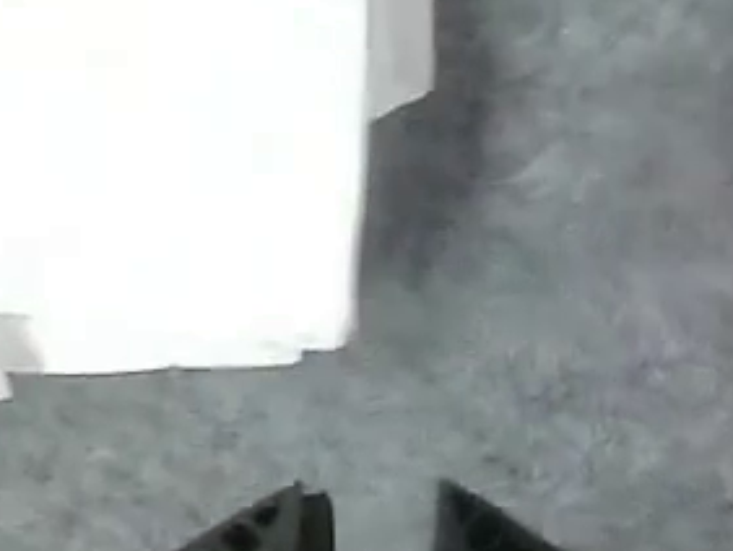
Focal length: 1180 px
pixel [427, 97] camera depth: 7.0 in.
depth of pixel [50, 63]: 6.9 in.
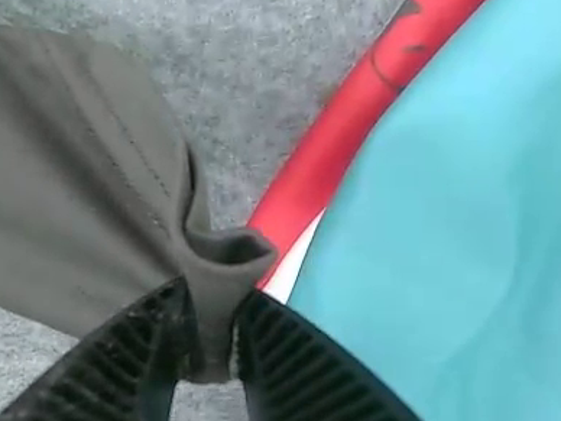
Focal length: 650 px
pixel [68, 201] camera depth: 7.5 in.
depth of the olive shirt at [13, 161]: 7.4 in.
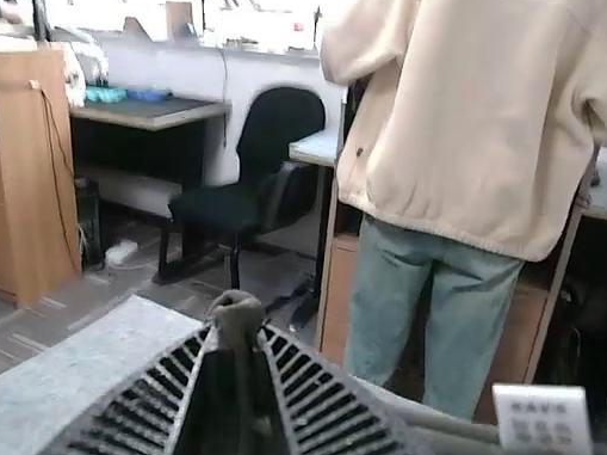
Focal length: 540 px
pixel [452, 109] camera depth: 36.1 in.
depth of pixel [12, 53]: 67.3 in.
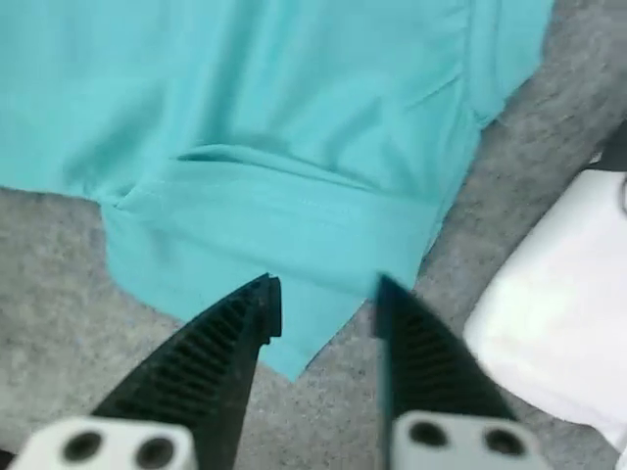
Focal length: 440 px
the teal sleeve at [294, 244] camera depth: 8.0 in.
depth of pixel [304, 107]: 7.0 in.
